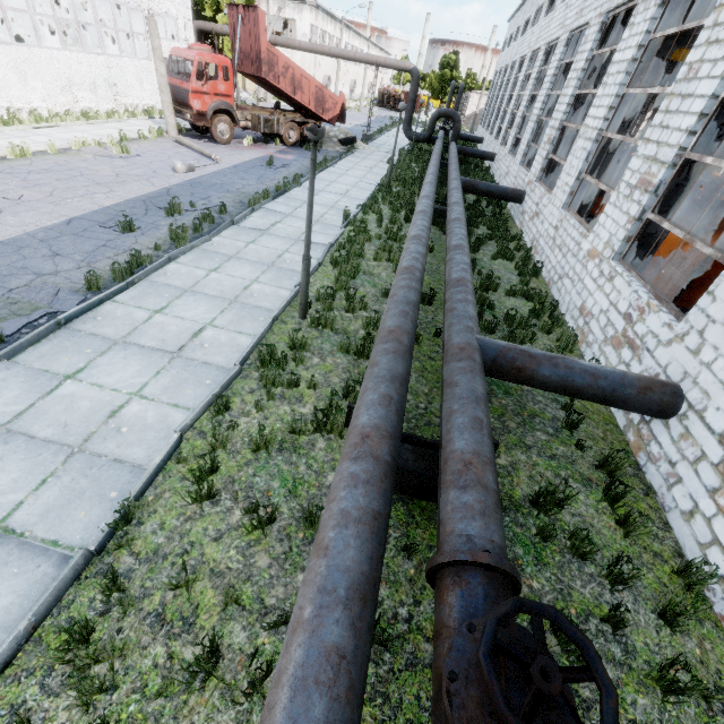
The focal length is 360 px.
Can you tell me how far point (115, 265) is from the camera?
7.91 meters

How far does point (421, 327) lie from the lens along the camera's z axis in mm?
7895

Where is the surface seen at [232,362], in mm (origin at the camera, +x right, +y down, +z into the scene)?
(-2161, 9, 6039)

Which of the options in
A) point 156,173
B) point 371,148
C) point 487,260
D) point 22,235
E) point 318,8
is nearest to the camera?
point 22,235

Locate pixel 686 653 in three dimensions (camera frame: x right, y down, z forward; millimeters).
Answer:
(3301, 2967, 3688)

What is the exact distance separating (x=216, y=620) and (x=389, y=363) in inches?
123

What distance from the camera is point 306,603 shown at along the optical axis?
2.46 meters

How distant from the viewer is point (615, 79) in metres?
9.85

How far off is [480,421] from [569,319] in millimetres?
6649

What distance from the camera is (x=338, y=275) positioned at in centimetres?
839

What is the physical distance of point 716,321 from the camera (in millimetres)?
4941

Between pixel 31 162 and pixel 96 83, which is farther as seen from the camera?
pixel 96 83

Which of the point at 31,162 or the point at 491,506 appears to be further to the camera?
the point at 31,162

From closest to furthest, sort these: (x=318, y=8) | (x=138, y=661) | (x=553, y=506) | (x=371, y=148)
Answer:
1. (x=138, y=661)
2. (x=553, y=506)
3. (x=371, y=148)
4. (x=318, y=8)

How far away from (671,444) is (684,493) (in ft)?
2.34

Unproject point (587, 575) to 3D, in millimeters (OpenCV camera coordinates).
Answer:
(2594, 2451, 4160)

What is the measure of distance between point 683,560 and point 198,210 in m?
13.4

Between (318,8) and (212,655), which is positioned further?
(318,8)

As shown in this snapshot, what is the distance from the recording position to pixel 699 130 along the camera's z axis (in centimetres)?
639

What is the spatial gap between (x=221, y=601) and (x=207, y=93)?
2189 cm

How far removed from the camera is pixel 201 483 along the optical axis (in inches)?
154

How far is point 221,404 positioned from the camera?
5.03m

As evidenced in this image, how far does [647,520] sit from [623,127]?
11.4m
